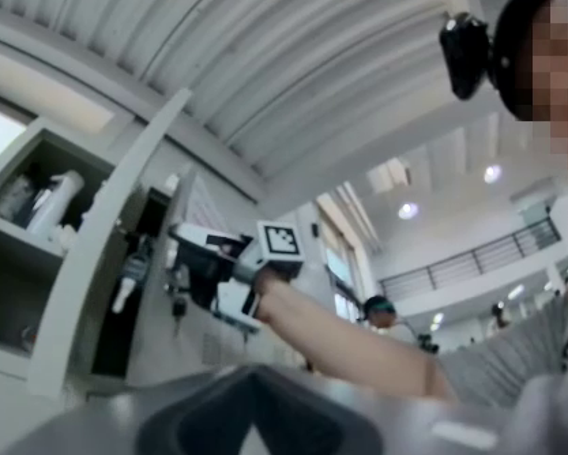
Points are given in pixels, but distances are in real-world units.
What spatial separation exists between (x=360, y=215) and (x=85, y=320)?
5876 millimetres

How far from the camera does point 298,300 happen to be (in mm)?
263

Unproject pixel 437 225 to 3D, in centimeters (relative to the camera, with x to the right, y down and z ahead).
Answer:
(500.2, -22.8, 612.6)

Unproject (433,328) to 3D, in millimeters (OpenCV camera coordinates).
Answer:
(4749, 2870, 5264)

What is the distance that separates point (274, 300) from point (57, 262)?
1.420 ft

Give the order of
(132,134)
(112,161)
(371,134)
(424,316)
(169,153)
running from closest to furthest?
1. (112,161)
2. (132,134)
3. (169,153)
4. (371,134)
5. (424,316)

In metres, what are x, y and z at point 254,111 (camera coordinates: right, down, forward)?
(-0.184, -0.812, 1.358)

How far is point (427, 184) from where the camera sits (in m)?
5.218

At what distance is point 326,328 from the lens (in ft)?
0.800

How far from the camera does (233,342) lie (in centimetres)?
43.6

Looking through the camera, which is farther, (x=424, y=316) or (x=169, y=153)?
(x=424, y=316)

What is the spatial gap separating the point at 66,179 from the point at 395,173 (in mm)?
5790

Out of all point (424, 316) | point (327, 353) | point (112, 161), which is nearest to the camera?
point (327, 353)

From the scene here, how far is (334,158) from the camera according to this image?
1.460 m

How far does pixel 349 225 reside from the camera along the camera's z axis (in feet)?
18.358

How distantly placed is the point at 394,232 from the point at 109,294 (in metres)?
7.703

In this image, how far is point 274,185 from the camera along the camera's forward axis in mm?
1745

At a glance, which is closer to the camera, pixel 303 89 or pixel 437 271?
pixel 303 89

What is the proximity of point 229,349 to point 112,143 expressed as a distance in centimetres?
112.2

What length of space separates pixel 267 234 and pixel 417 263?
7.487 metres

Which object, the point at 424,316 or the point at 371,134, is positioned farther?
the point at 424,316

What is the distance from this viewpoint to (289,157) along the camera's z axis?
66.09 inches

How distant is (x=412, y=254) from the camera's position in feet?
20.966
